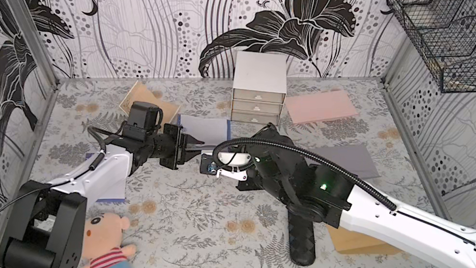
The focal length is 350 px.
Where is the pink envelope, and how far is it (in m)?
(322, 105), 1.161 m
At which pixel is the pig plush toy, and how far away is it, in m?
(107, 267), 0.782 m
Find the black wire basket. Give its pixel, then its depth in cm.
(458, 23), 91.2 cm
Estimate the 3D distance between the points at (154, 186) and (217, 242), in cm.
23.0
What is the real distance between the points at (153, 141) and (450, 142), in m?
0.82
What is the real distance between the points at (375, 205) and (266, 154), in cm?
16.2
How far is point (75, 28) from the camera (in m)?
1.11
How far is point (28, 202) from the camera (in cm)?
47.4
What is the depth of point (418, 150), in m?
1.10
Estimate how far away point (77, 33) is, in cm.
112.1
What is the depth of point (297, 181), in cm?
54.8
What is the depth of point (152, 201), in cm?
94.5
